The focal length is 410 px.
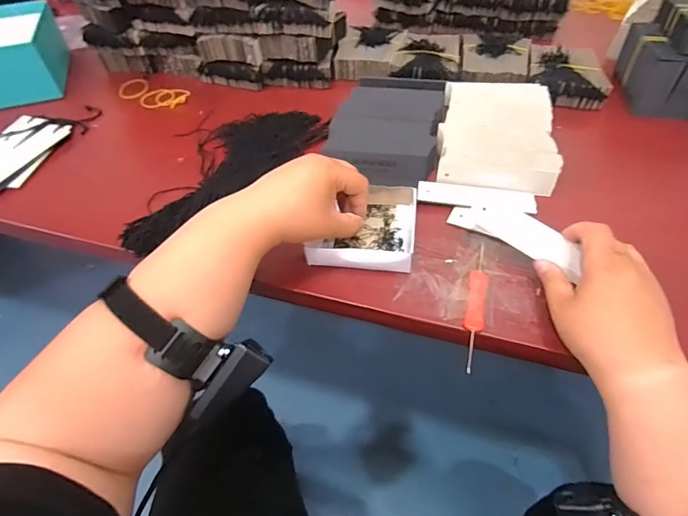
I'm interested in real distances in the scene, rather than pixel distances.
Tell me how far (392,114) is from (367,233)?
0.635 ft

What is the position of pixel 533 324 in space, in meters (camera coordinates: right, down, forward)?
(0.165, 0.058, 0.357)

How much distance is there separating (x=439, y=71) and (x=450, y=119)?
13.6cm

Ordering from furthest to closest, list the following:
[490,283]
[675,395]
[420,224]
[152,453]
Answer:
[420,224] → [490,283] → [152,453] → [675,395]

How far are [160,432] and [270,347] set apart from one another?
740mm

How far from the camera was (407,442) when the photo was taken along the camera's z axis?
37.75 inches

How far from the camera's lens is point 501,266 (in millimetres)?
402

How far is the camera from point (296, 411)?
3.346 ft

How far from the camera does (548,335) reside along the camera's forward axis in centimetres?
35.0

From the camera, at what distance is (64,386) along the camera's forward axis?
282mm

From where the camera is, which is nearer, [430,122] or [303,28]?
[430,122]

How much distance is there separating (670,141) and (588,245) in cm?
42.2

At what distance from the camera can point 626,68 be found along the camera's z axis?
583mm

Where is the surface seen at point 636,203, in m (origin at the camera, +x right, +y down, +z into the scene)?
(0.522, -0.098, 0.727)

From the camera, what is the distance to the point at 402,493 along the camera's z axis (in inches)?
36.16

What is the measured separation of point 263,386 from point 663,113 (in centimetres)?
93.8

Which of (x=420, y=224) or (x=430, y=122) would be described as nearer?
(x=420, y=224)

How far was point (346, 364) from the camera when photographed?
41.17 inches

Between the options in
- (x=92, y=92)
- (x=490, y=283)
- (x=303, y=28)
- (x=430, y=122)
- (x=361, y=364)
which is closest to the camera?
(x=490, y=283)

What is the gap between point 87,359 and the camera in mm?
290

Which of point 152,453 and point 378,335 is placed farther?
point 378,335

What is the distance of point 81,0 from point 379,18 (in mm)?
493

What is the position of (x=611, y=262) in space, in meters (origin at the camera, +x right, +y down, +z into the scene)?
(0.204, 0.004, 0.312)
